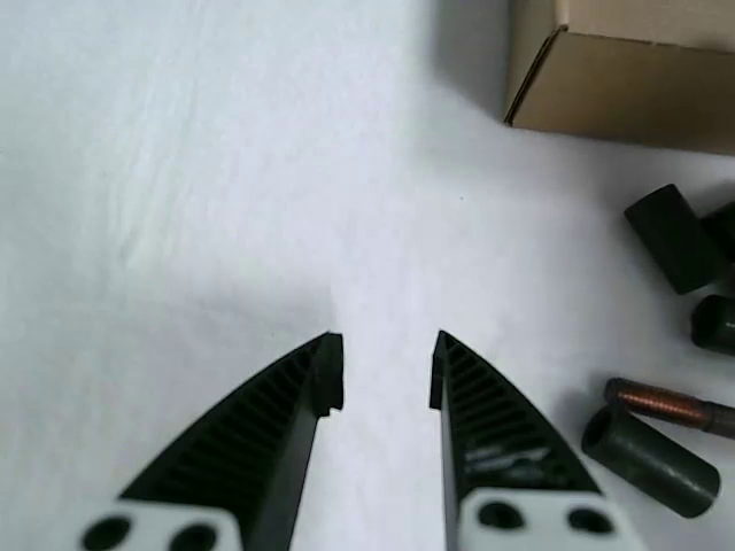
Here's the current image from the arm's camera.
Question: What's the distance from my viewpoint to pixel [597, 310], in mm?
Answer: approx. 181 millimetres

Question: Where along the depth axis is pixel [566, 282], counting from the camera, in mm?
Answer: approx. 184 millimetres

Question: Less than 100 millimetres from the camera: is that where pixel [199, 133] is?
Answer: no

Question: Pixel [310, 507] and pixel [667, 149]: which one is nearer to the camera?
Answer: pixel [310, 507]

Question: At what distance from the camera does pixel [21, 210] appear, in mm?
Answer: approx. 184 millimetres

